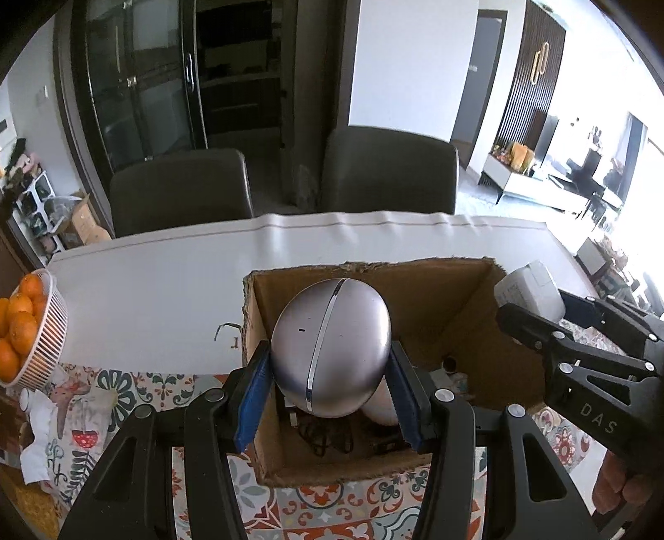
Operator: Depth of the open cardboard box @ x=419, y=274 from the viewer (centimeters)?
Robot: 21.1
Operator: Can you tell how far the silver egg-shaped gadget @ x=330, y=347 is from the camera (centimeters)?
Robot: 9.7
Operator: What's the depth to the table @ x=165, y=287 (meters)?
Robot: 0.349
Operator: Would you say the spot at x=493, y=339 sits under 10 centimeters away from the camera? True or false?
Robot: false
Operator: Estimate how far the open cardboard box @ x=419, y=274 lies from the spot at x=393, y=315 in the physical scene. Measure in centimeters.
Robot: 6.3
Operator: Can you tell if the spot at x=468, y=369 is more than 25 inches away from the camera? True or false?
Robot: false
